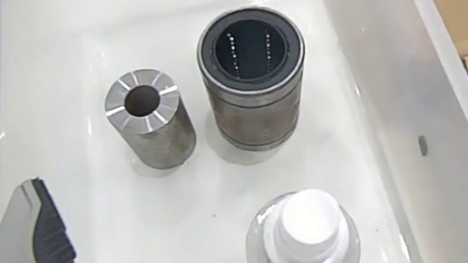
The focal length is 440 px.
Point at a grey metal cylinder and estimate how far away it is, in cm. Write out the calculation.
Location: (143, 101)
Opposite edges: (121, 77), (188, 158)
Apparent size = √((188 - 121)² + (158 - 77)²) = 105 px
Real size ≈ 5.8 cm
Distance from the camera = focal length · real size / apparent size = 440 · 5.8 / 105 = 24.3 cm
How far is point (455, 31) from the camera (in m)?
0.295
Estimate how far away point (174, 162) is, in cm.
25.2
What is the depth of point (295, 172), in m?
0.259
